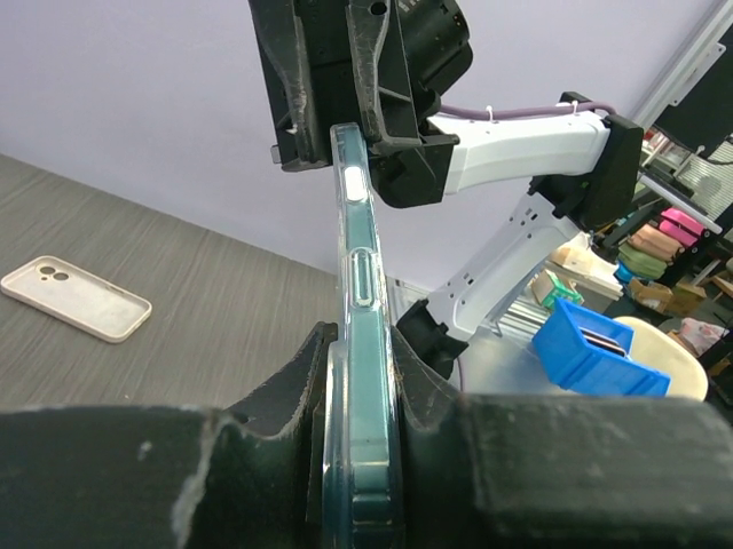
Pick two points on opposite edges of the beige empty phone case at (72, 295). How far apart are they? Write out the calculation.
Real size ≈ 15.9 cm
Edges: (16, 269), (139, 326)
Size in pixels = √((139 - 16)² + (326 - 269)²) = 136 px
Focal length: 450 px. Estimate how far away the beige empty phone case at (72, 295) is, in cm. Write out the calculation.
Depth = focal length × real size / size in pixels = 450 × 15.9 / 136 = 52.6 cm
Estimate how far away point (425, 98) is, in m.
0.328
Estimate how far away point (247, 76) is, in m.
0.682
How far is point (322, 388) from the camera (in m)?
0.090
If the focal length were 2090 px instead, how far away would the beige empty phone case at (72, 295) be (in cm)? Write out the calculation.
Depth = focal length × real size / size in pixels = 2090 × 15.9 / 136 = 244.3 cm
